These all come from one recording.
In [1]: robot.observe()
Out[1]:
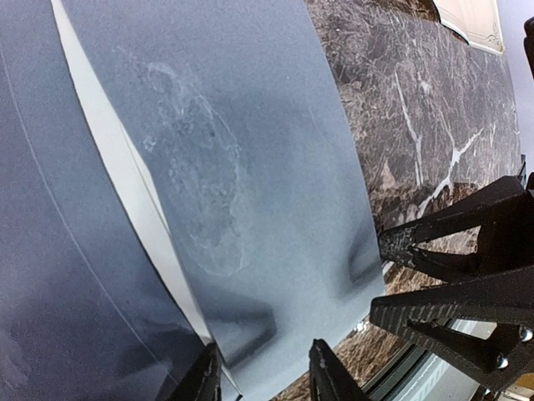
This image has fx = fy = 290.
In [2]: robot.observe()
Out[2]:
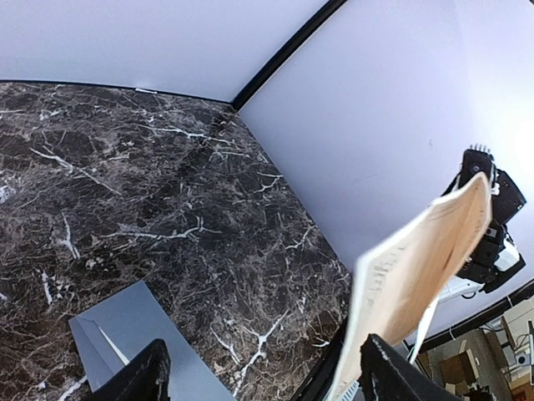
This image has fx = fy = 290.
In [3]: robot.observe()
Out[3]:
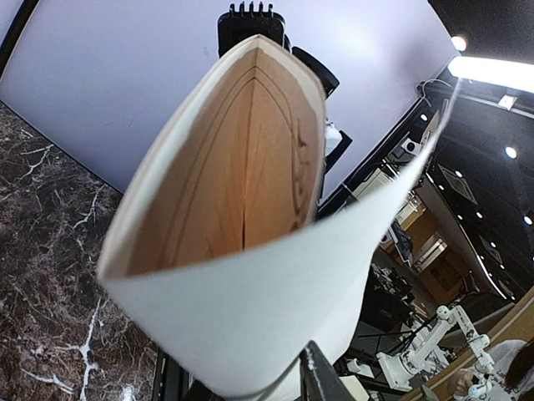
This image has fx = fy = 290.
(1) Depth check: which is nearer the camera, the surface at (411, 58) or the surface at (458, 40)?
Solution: The surface at (411, 58)
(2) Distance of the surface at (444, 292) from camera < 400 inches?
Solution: Yes
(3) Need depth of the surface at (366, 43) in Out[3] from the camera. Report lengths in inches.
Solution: 24.2 inches
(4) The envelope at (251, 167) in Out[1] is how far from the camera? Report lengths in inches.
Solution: 3.7 inches
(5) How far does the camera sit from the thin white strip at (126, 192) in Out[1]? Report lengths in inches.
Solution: 3.0 inches
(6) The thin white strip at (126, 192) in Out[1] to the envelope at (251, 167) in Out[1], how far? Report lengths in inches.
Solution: 1.6 inches
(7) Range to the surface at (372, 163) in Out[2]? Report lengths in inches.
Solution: 30.3 inches
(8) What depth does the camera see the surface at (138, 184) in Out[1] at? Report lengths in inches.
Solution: 3.0 inches
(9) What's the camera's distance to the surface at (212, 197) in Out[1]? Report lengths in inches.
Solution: 3.5 inches
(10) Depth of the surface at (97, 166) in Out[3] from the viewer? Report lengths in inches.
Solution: 27.0 inches
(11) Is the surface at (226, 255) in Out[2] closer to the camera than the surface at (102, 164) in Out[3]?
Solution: Yes
